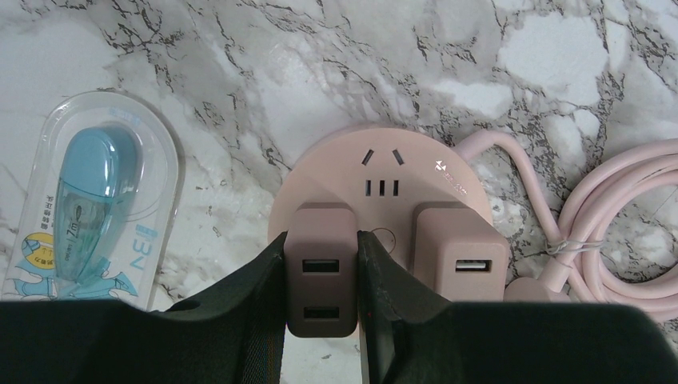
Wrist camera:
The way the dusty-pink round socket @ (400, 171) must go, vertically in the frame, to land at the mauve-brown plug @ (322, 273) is down.
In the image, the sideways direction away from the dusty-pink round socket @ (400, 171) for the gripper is left.
